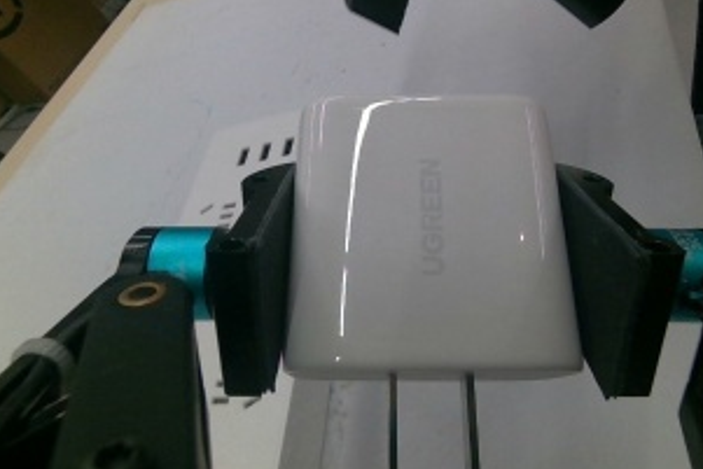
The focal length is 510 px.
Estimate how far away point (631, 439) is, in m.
0.16
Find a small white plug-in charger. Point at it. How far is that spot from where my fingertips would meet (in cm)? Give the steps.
Where the fingertips would meet: at (419, 232), depth ~ 11.4 cm
Small white plug-in charger: at (433, 285), depth ~ 8.6 cm
Forward = object depth - fingertip depth = 8.6 - 11.4 = -2.8 cm
Right of the fingertips ~ 0.0 cm
Down from the fingertips ~ 0.7 cm
Straight-line distance = sqrt(forward**2 + right**2 + down**2) = sqrt((-2.8)**2 + 0.0**2 + 0.7**2) = 2.9 cm
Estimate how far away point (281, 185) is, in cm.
9.4
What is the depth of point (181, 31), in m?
0.52
